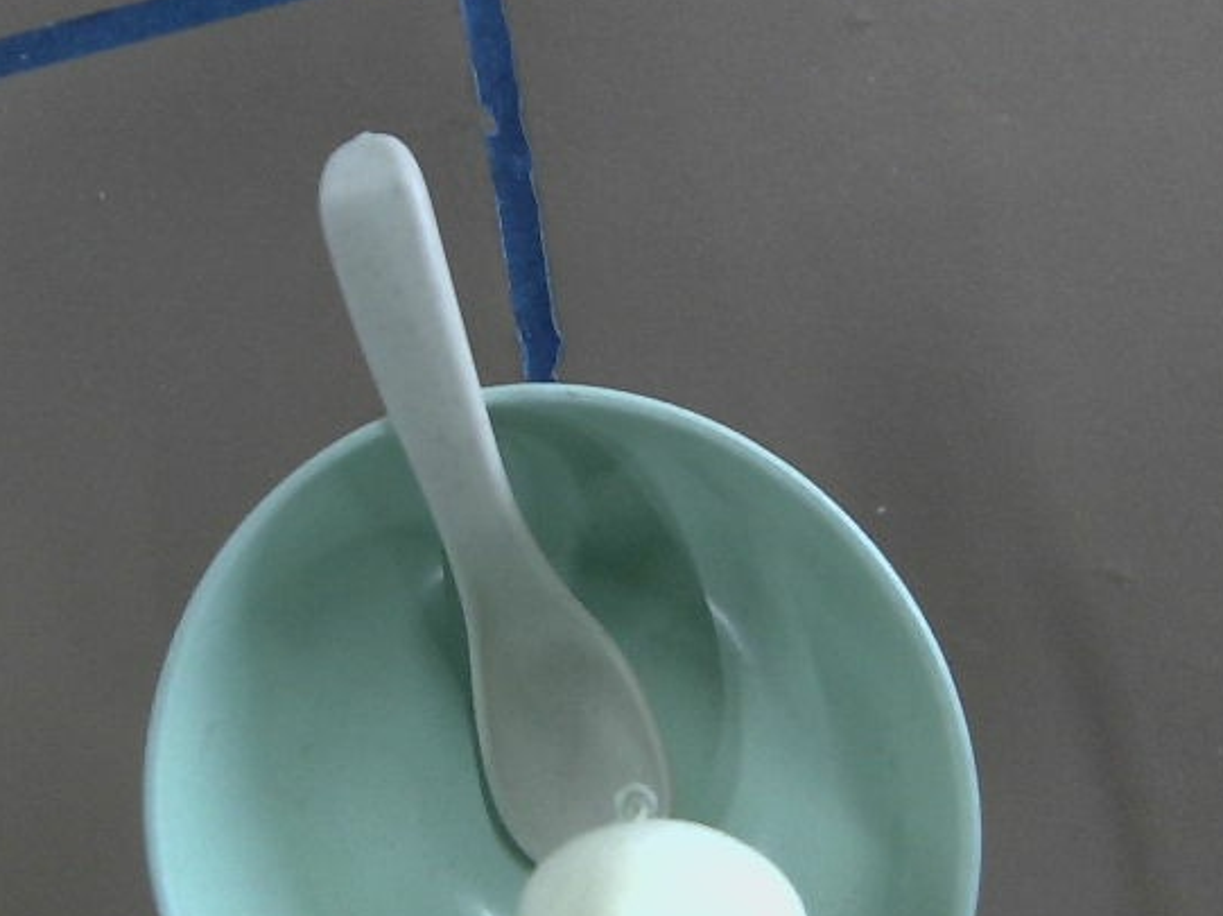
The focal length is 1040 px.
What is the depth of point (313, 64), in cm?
24.1
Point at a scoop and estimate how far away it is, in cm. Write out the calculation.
Position in the image: (658, 901)
Opposite edges: (521, 900), (801, 900)
Span in pixels = 801 - 521 = 280 px
Real span ≈ 4.1 cm
Distance from the camera = focal length × real span / span in pixels = 1040 × 4.1 / 280 = 15.2 cm
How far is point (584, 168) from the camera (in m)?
0.23
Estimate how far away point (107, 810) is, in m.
0.24
